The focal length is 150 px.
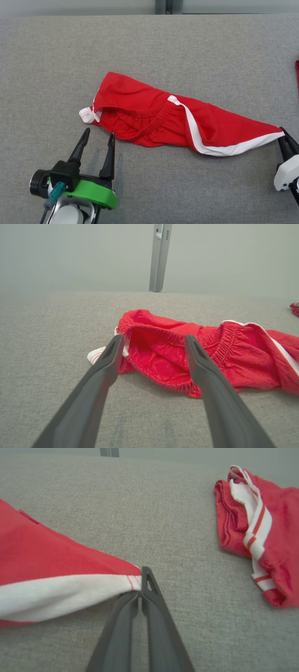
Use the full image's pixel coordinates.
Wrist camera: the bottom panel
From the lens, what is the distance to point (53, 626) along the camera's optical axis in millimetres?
98

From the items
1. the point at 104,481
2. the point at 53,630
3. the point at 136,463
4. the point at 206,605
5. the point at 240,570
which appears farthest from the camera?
the point at 136,463

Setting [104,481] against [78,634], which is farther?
[104,481]

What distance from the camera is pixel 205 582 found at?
129mm

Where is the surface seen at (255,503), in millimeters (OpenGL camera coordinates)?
(110, 59, -167)

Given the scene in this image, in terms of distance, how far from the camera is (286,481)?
293 mm

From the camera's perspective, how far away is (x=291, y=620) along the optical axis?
4.71 inches

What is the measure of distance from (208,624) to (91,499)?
17.8cm

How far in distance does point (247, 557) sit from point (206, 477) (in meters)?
0.165

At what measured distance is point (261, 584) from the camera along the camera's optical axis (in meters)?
0.129

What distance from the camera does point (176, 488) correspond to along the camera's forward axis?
0.708 ft

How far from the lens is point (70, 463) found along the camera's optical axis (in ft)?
0.821

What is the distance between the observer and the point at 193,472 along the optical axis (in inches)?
10.22

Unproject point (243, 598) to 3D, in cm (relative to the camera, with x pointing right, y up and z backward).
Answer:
(7.2, -3.0, -12.5)

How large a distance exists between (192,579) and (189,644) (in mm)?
49

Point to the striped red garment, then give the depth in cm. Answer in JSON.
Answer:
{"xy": [284, 538], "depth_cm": 14.2}

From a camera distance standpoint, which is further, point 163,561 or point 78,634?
point 163,561

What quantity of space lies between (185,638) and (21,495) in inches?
9.44
